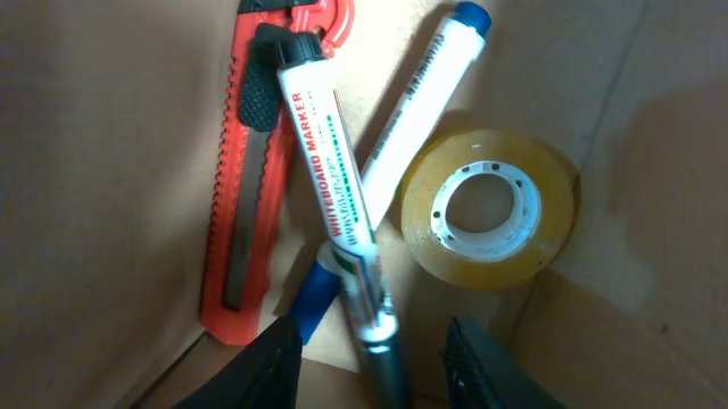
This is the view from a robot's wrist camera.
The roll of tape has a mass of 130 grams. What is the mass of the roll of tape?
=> The roll of tape has a mass of 130 grams.
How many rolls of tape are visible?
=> One roll.
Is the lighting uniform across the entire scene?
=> No, the lighting is uneven, with some areas brighter and others in shadow.
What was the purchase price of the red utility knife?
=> Cannot be determined from the photo.
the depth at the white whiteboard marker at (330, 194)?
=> 10.9 cm.
